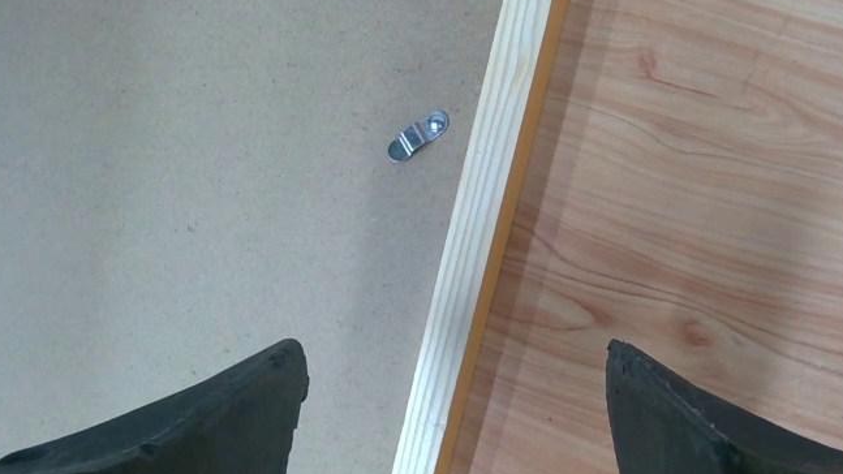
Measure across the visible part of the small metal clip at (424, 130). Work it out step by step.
Physical size ≈ 2.3 cm
Edge pixels: (388, 157), (445, 115)
Apparent size = √((445 - 388)² + (157 - 115)²) = 71 px
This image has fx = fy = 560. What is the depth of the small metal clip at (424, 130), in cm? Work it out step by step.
Distance = focal length × physical size / apparent size = 560 × 2.3 / 71 = 18.1 cm
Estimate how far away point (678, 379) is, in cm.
11.1
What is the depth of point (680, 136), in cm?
16.8
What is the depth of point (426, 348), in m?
0.184
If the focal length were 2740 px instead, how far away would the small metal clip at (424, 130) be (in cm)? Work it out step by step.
Distance = focal length × physical size / apparent size = 2740 × 2.3 / 71 = 88.8 cm
